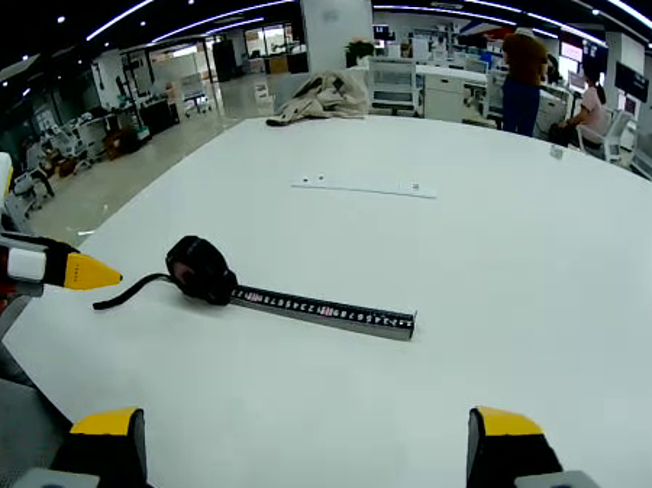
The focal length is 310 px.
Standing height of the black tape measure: 82 mm
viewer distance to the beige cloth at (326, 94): 1089 mm
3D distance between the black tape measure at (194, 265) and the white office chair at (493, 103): 3545 mm
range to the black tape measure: 361 mm
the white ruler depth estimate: 636 mm
